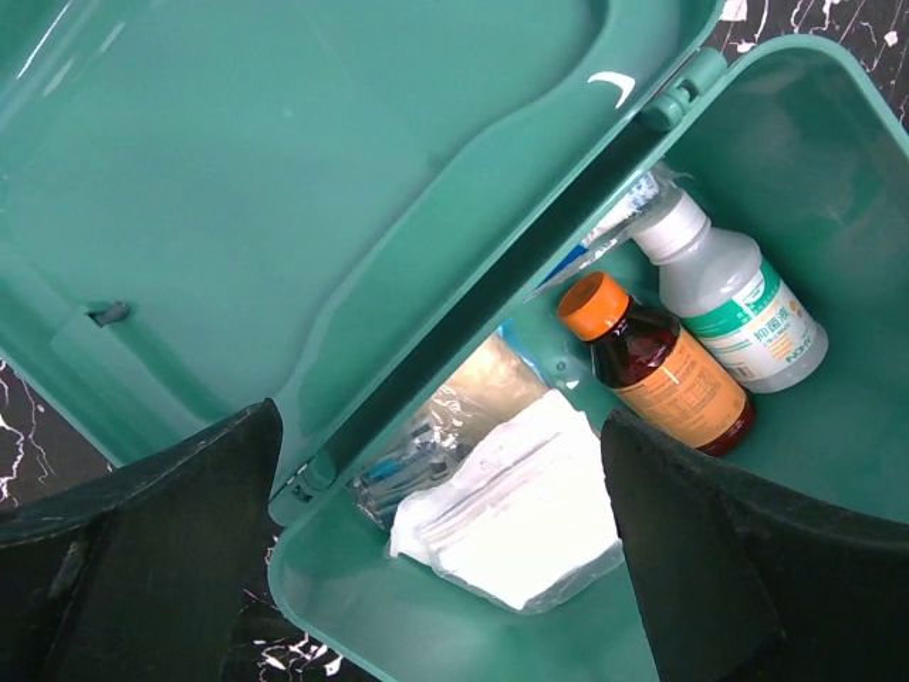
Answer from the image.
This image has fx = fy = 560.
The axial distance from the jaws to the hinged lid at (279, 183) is 2.6 inches.
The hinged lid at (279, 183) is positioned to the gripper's left.
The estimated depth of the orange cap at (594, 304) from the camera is 9.3 inches.
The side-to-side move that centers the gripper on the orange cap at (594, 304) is 2.6 inches right.
